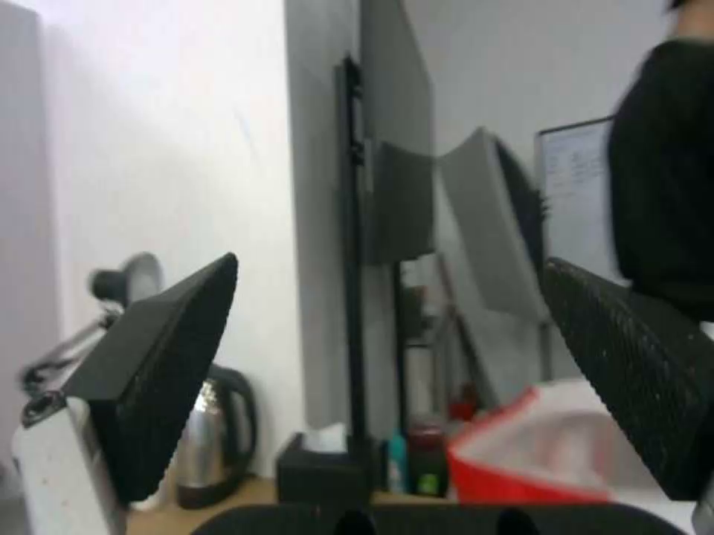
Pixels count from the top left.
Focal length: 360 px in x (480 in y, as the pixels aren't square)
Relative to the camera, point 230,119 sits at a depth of 33.1 inches.
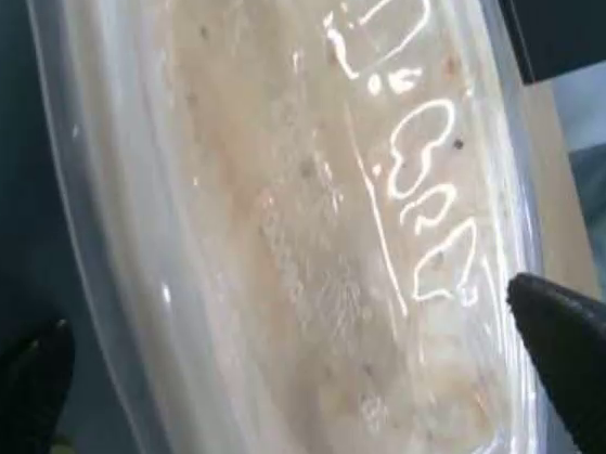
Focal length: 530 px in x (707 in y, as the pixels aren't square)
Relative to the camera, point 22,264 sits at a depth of 4.1 inches.
